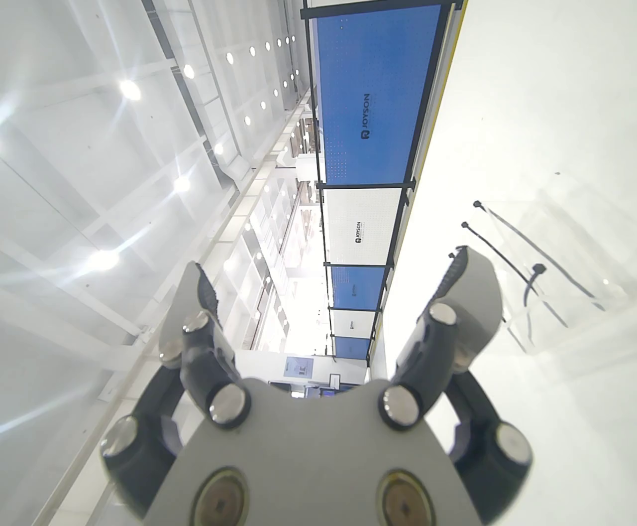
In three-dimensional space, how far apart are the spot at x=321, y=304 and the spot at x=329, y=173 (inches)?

244.2 inches

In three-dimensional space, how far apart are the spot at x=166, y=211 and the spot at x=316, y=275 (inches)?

204.0 inches

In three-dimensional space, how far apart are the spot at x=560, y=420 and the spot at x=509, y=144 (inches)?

9.0 inches

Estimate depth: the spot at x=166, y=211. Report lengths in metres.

5.617 metres

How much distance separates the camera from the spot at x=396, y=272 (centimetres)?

67.8 centimetres

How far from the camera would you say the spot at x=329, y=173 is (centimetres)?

250.7 centimetres

